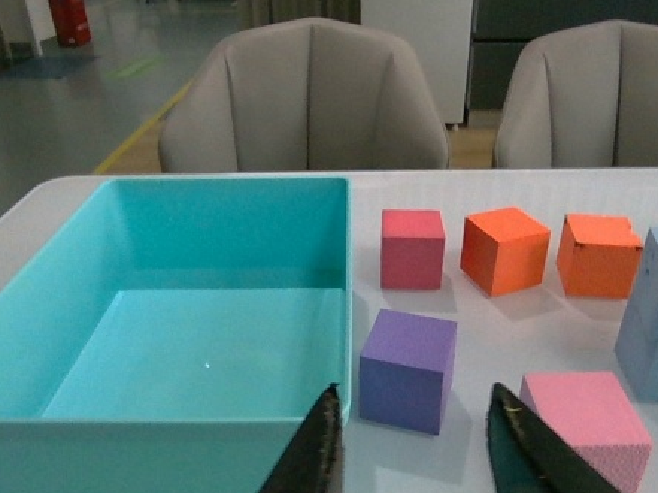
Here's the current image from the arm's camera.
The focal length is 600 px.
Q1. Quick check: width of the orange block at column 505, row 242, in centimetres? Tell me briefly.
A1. Side to side, the width of the orange block at column 505, row 242 is about 7.7cm.

